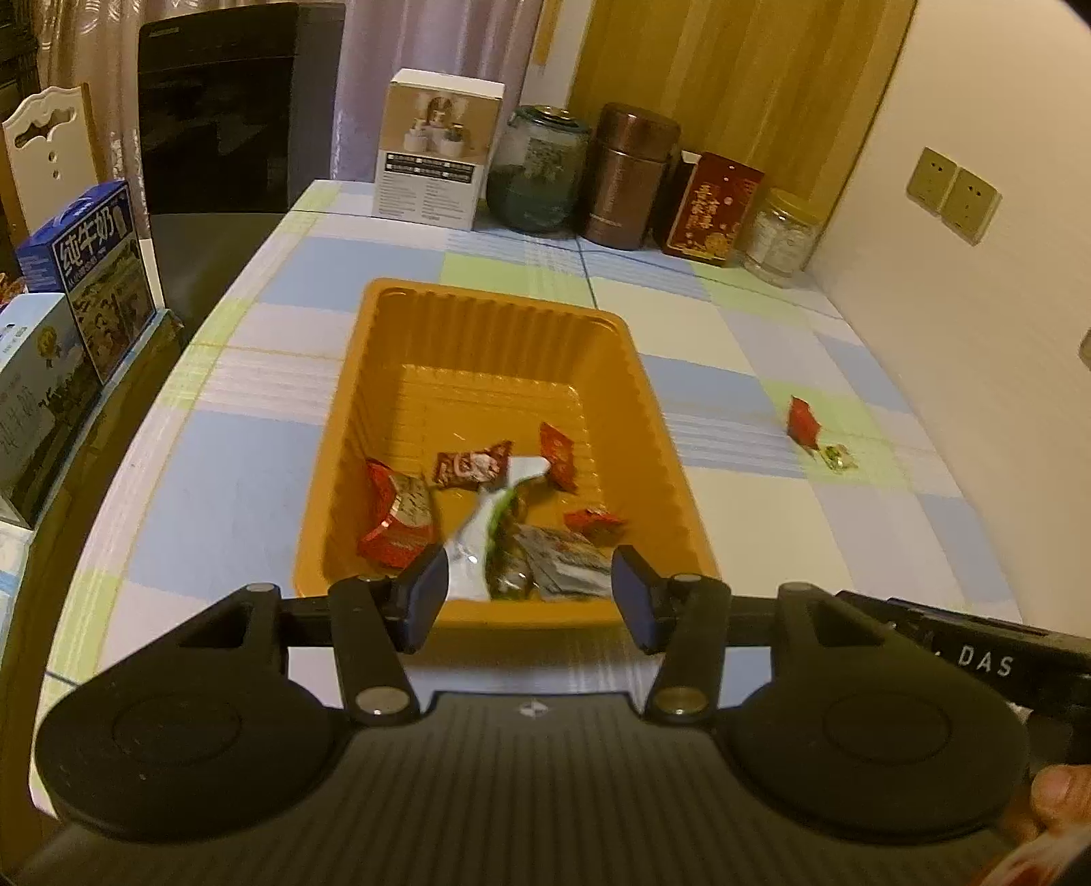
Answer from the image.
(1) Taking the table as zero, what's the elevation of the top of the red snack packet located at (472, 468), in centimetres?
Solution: about 2.7 cm
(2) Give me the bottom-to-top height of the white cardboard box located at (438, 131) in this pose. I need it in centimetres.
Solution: about 18.4 cm
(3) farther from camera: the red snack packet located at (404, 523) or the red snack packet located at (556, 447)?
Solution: the red snack packet located at (556, 447)
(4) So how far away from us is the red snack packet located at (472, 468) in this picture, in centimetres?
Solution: about 32.8 cm
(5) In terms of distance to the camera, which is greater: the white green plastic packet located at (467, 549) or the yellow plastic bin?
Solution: the yellow plastic bin
